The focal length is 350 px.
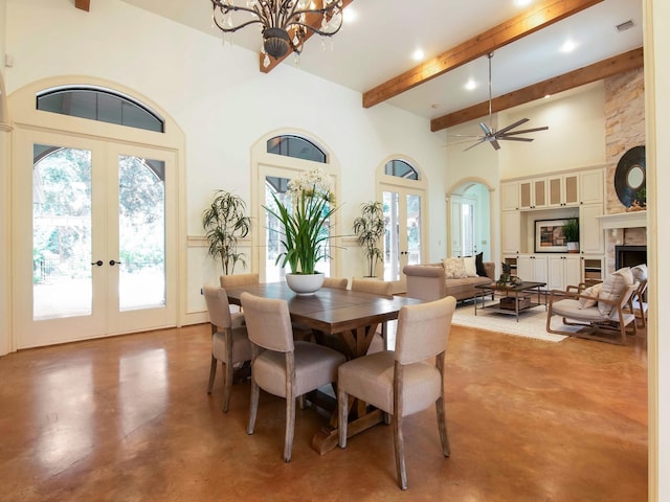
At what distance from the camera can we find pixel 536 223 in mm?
8430

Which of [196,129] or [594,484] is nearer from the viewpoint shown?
[594,484]

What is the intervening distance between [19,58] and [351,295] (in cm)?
440

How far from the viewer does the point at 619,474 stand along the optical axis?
5.75 feet

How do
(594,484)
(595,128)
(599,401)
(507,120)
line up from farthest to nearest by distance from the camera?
(507,120) → (595,128) → (599,401) → (594,484)

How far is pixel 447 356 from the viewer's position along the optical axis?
3.62 m

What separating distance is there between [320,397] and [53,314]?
352cm

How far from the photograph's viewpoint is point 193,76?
498 centimetres

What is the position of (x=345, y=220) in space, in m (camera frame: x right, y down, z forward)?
(0.22, -0.61, 6.91)

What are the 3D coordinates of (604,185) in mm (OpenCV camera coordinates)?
(5373, -1304, 6996)

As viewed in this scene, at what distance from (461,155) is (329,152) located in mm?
4086

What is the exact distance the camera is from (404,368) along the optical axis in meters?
1.88

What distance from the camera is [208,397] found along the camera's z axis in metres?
2.64

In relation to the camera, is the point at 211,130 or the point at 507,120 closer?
the point at 211,130

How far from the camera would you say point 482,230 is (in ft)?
34.3

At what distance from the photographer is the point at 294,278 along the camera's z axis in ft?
8.84

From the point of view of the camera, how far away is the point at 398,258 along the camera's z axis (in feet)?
26.1

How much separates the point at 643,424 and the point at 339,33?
546cm

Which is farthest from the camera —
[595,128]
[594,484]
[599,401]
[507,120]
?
[507,120]

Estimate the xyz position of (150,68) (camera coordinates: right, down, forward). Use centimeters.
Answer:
(-243, -240, 462)

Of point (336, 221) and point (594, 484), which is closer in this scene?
point (594, 484)

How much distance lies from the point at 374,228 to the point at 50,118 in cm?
520

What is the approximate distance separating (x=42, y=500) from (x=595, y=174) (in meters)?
9.03
